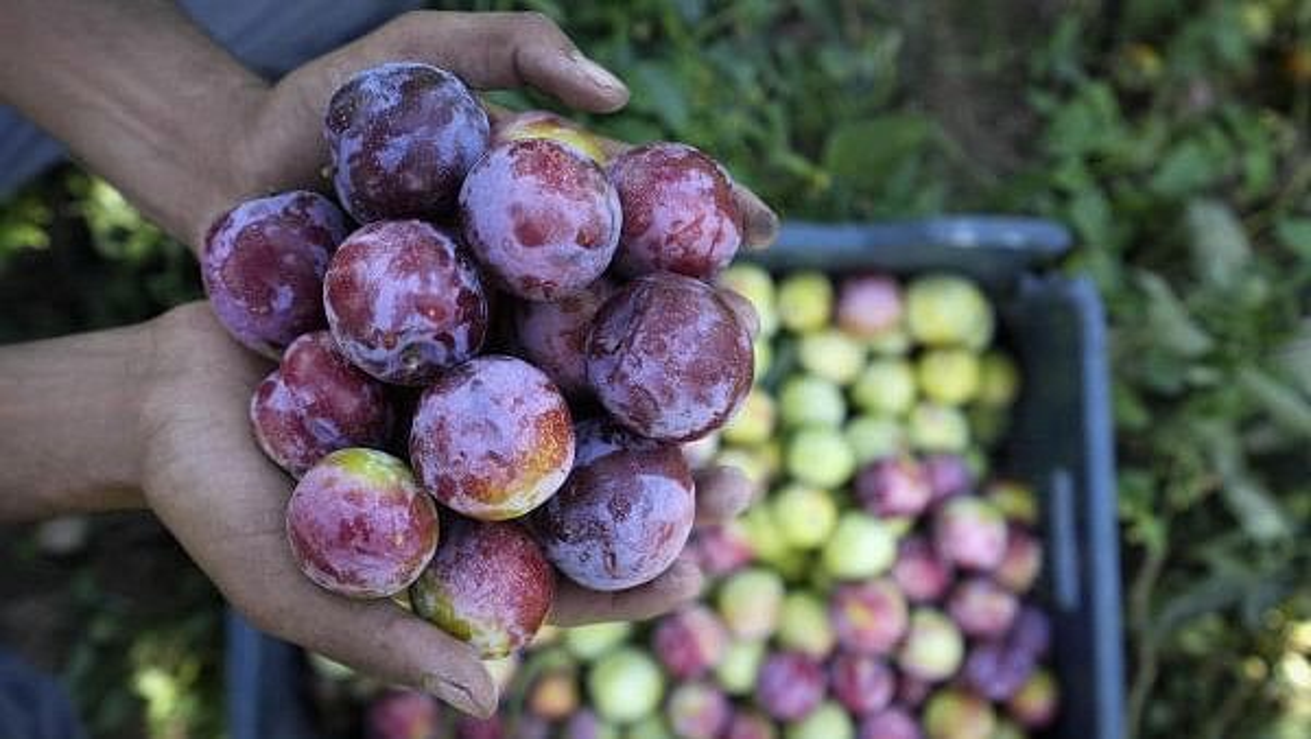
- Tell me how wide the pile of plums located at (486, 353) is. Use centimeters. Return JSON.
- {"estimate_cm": 17.0}
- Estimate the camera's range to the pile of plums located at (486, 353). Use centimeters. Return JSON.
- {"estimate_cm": 51.6}
